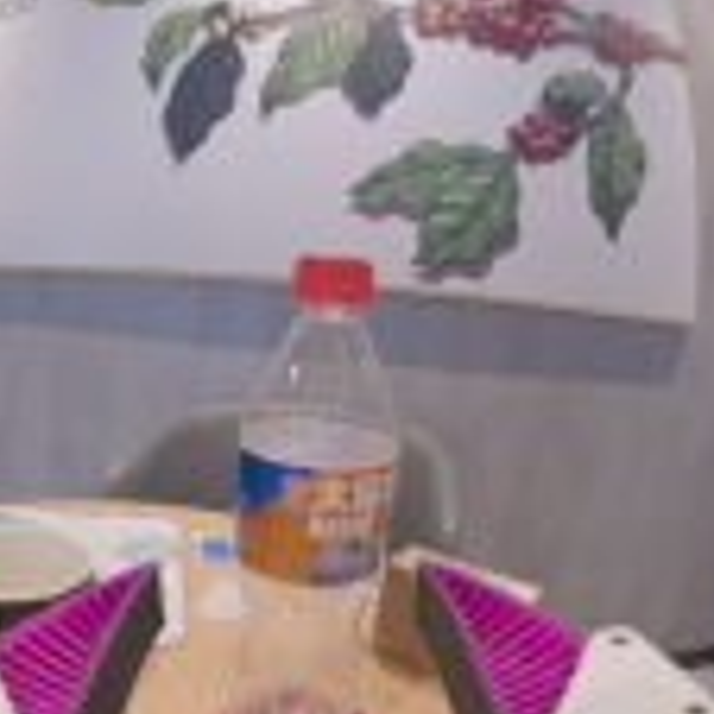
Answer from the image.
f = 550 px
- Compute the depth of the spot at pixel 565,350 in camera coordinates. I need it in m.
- 1.26 meters
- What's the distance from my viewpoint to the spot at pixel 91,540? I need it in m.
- 0.44 meters
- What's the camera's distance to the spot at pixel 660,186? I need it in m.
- 1.16 meters
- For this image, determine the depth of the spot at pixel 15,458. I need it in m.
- 1.44 meters
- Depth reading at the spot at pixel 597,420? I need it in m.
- 1.28 meters
